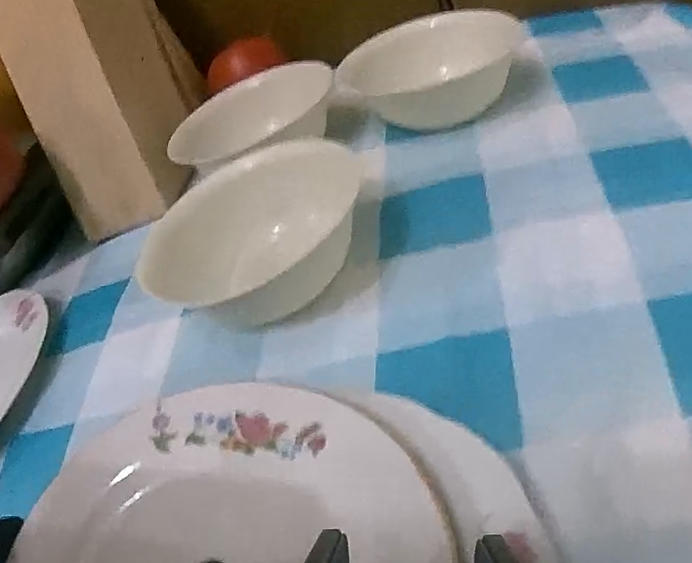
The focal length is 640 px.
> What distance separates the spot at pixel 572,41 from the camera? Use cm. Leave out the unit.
41.5
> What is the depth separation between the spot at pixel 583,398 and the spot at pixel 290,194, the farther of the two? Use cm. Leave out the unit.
12.0
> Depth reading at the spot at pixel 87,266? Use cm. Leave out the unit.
42.7
